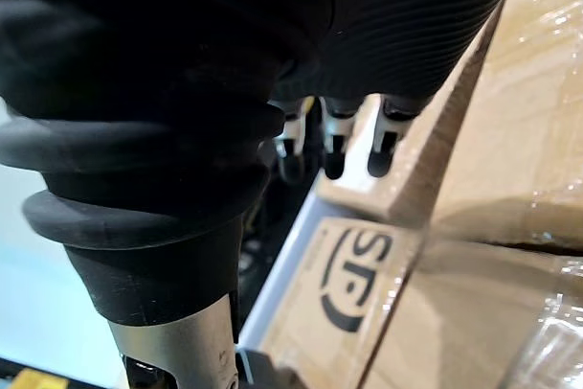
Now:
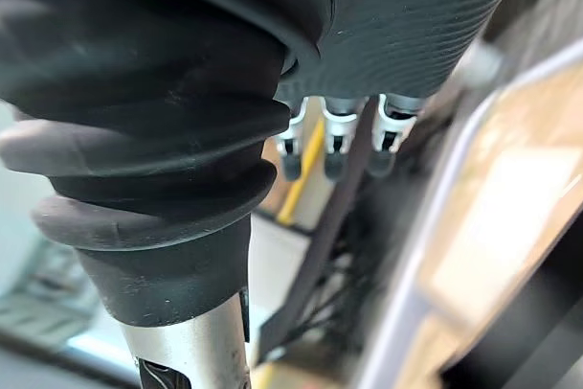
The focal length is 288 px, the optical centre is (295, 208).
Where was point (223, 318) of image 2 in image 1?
on the gripper
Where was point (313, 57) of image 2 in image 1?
on the gripper
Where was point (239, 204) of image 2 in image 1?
on the gripper
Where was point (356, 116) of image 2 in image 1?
on the gripper
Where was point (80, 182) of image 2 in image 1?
on the gripper
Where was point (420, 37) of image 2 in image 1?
on the gripper
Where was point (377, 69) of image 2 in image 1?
on the gripper
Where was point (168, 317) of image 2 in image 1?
on the gripper
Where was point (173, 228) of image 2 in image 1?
on the gripper
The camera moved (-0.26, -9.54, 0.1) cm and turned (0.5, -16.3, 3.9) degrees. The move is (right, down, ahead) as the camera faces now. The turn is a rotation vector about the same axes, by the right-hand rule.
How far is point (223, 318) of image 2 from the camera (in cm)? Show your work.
Same point in image 1: it moves with the camera, so can't triangulate
Depth by eye ≈ 7.9 cm
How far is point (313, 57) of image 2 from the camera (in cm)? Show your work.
Same point in image 1: it moves with the camera, so can't triangulate
Depth by eye ≈ 6.6 cm
